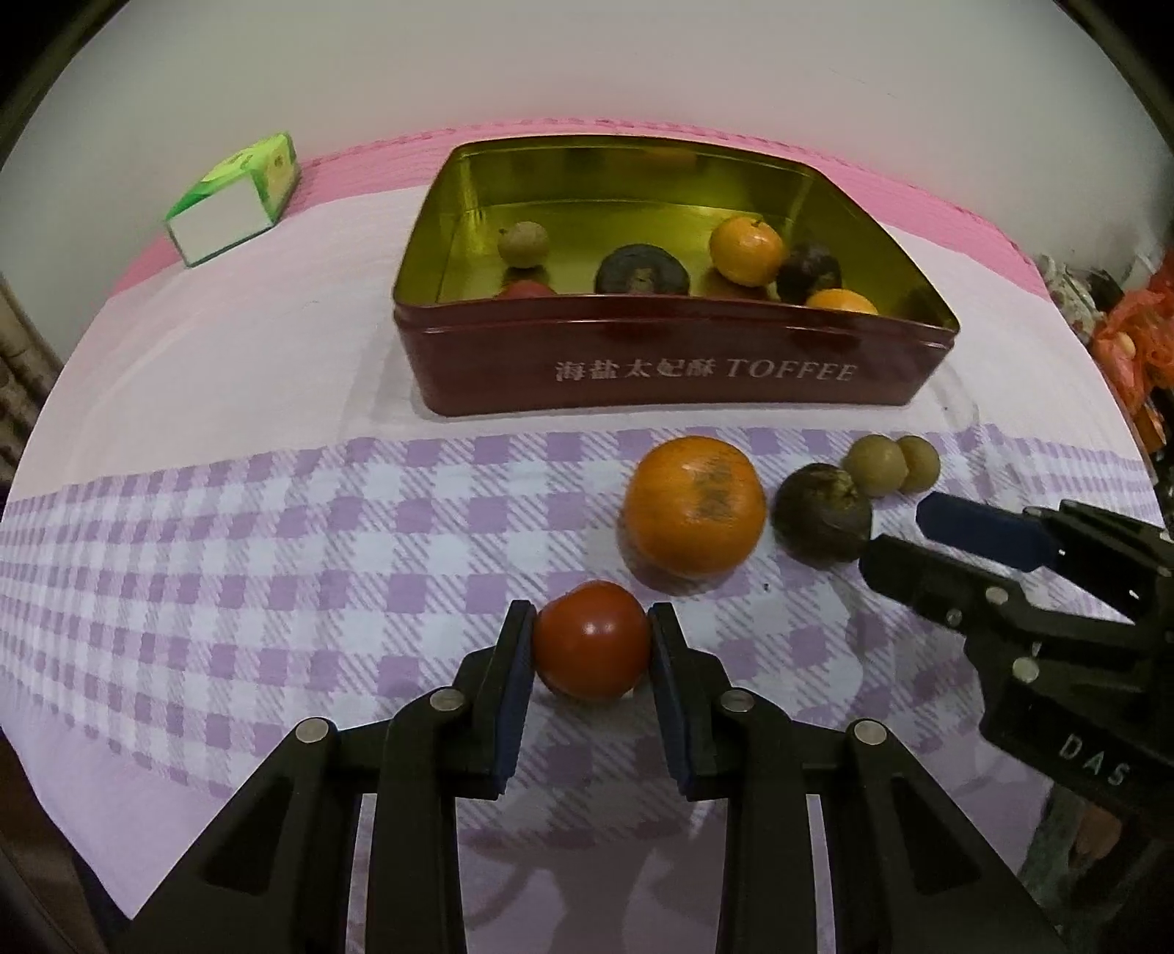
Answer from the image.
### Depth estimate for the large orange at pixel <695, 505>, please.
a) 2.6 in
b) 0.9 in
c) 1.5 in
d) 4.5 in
d

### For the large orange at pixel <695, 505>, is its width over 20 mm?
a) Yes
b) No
a

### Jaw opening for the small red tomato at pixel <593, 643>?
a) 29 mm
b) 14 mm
a

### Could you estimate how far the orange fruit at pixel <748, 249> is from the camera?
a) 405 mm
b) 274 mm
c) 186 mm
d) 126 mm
c

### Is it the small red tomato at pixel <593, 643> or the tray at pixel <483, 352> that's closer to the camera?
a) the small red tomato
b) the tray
a

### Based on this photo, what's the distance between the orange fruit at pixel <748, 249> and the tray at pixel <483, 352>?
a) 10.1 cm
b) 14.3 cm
b

